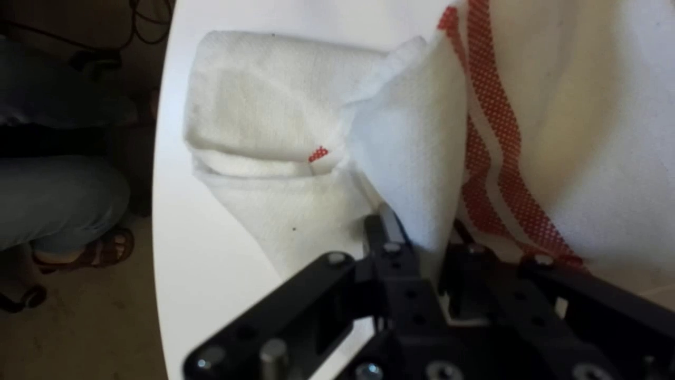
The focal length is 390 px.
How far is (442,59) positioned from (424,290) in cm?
7.6

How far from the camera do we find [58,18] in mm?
1130

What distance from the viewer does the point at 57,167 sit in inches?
28.67

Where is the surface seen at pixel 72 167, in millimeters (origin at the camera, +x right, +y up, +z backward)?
(-509, 46, -743)

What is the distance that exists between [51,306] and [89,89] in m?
0.951

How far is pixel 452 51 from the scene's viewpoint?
0.429ft

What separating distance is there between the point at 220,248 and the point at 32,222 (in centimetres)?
68.5

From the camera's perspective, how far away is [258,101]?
176 millimetres

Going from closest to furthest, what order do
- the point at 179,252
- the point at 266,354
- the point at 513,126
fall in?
the point at 266,354, the point at 513,126, the point at 179,252

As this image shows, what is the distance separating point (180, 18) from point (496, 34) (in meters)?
0.160

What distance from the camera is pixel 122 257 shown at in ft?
3.965

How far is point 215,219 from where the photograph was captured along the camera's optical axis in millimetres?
220

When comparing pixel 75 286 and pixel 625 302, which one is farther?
pixel 75 286

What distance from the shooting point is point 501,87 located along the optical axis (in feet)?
0.476

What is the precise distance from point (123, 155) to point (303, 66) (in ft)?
3.774

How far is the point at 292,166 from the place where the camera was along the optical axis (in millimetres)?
169

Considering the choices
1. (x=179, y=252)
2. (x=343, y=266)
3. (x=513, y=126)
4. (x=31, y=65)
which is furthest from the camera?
(x=31, y=65)

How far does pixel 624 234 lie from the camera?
14.8cm

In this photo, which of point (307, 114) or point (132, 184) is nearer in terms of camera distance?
point (307, 114)

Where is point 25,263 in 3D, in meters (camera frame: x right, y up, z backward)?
(-1.102, -0.255, -1.366)

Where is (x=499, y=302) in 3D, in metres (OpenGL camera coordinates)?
(0.040, -0.028, -0.097)

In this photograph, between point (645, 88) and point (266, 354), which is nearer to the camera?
point (266, 354)

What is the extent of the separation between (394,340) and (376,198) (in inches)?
3.14
